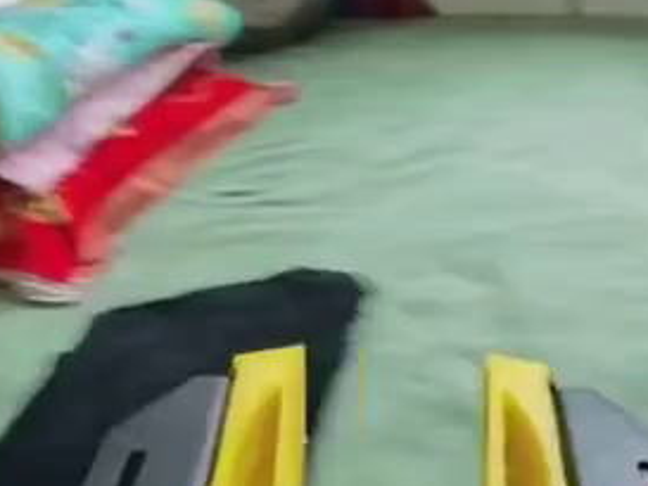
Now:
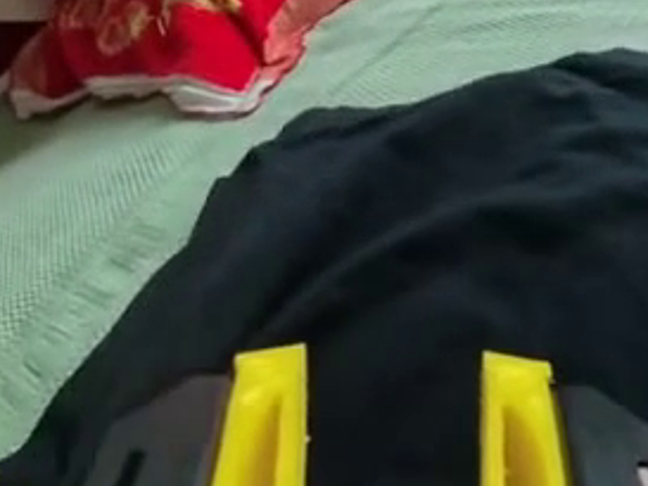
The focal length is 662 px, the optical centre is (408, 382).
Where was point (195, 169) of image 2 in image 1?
[39, 343]
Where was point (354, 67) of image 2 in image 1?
[147, 269]
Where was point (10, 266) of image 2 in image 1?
out of view
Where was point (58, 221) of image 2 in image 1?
out of view
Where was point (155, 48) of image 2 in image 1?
out of view
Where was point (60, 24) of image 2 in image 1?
out of view
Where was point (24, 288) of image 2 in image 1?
out of view
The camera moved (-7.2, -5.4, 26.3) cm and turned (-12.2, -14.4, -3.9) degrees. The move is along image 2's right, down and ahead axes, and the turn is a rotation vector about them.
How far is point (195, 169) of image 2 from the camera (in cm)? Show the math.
In image 1: (39, 343)
Lens distortion: too large to triangulate
Estimated depth ≈ 50.3 cm
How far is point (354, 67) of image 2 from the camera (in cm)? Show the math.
In image 1: (147, 269)
Lens distortion: too large to triangulate
Estimated depth ≈ 55.7 cm
